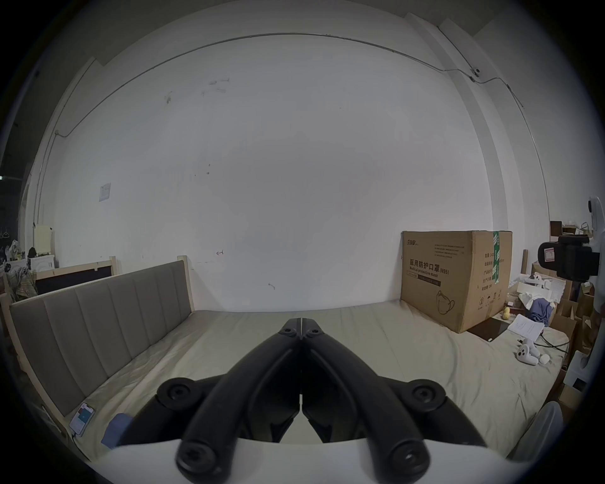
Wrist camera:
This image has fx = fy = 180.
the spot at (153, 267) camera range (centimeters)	72
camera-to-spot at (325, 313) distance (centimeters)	104
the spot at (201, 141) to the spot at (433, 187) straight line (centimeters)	182
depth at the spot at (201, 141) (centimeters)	104
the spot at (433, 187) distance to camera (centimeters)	115
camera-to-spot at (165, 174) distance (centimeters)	103
